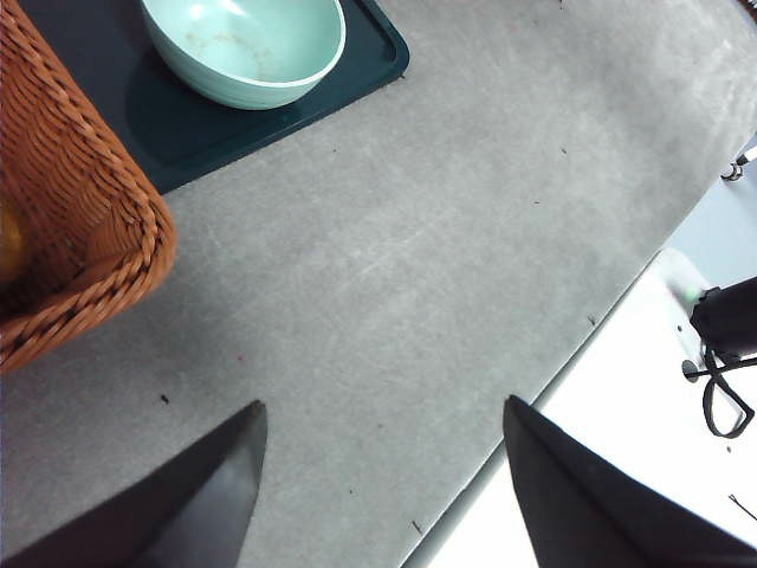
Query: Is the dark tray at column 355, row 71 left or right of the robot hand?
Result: left
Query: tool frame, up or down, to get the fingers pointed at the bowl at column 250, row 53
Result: up
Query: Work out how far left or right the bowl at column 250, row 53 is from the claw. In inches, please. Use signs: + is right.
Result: -3.8
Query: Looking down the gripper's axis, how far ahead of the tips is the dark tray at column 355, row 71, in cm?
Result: 33.3
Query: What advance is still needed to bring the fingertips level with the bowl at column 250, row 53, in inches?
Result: 11.7
